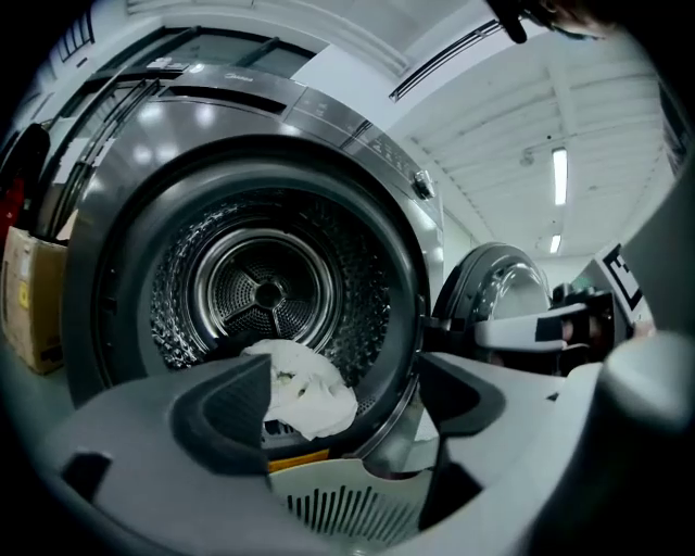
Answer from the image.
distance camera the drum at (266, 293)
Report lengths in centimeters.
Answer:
approximately 56.1 cm
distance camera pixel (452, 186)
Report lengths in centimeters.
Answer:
approximately 228.3 cm
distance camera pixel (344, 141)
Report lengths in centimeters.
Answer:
approximately 18.8 cm
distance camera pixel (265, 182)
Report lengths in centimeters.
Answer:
approximately 15.6 cm
